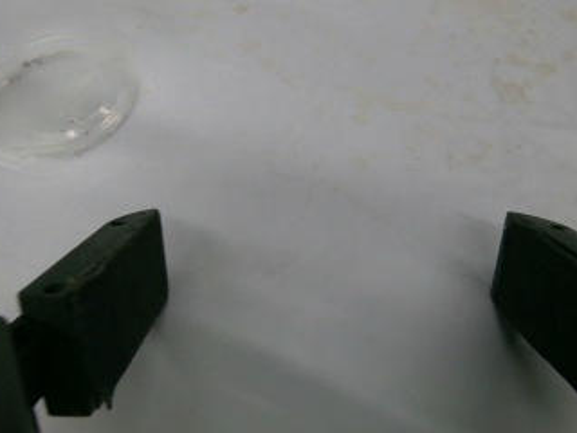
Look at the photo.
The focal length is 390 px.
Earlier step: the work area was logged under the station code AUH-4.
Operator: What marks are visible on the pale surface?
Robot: It has faint, blotchy yellowish-brown stains.
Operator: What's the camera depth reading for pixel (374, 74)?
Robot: 136 millimeters
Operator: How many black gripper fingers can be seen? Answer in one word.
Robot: Two
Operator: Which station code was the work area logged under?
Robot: Station code AUH-4
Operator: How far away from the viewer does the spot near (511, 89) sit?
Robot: 133 millimeters
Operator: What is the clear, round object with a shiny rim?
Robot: It looks like a clear plastic lid or shallow dish.
